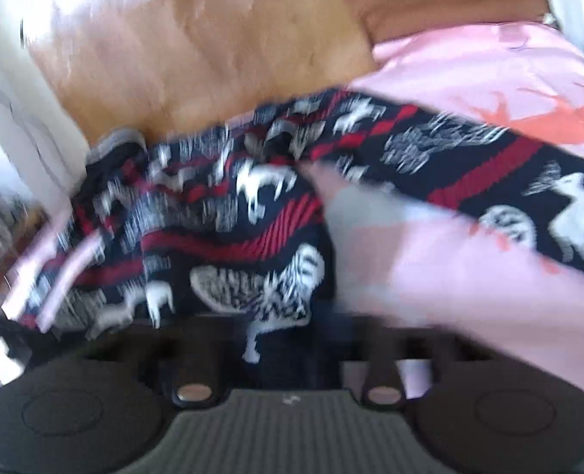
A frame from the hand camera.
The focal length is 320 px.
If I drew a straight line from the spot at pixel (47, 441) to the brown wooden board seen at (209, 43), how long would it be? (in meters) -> That's roughly 0.578 meters.
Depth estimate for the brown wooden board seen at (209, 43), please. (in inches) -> It's about 18.6 inches away.
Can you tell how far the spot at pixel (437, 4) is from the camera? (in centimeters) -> Depth: 32.8 centimeters.
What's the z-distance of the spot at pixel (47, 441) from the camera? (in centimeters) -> The depth is 3.7 centimeters.
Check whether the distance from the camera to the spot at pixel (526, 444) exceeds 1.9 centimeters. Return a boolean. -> True
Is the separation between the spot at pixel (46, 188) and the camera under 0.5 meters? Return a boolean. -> False
